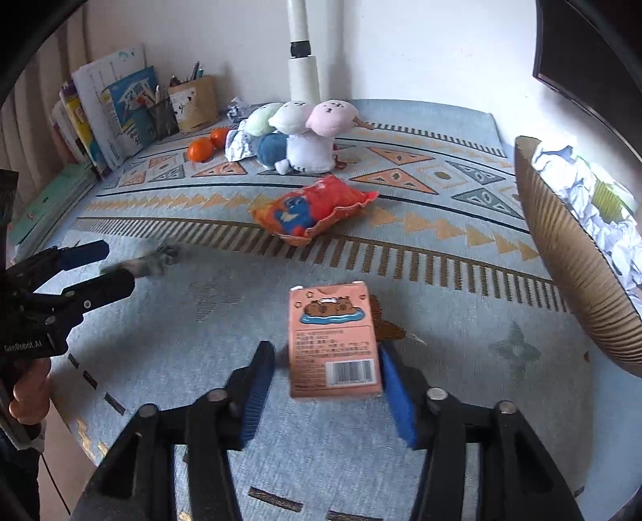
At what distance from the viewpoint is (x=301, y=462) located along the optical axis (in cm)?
9.7

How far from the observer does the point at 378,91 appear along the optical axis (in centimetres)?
34.3

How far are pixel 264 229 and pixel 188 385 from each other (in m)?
0.128

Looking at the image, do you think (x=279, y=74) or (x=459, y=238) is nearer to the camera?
(x=459, y=238)

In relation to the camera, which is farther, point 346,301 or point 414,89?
point 414,89

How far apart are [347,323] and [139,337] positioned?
148 millimetres

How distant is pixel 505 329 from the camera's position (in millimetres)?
127

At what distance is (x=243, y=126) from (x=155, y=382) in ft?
0.899

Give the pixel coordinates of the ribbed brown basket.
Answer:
[570, 281]

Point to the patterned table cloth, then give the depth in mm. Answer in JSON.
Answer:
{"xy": [401, 461], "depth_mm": 94}

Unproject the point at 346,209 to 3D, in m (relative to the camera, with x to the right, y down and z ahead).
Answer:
(0.016, -0.053, 0.169)

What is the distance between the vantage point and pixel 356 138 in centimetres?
29.1

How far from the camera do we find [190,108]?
354 mm

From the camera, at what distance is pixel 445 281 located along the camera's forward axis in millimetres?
151

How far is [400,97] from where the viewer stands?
340 mm

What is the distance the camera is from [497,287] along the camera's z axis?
14.5 cm

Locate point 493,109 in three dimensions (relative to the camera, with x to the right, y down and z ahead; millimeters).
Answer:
(310, -318, 285)

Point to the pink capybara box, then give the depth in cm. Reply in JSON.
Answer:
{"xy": [335, 344], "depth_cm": 11.1}
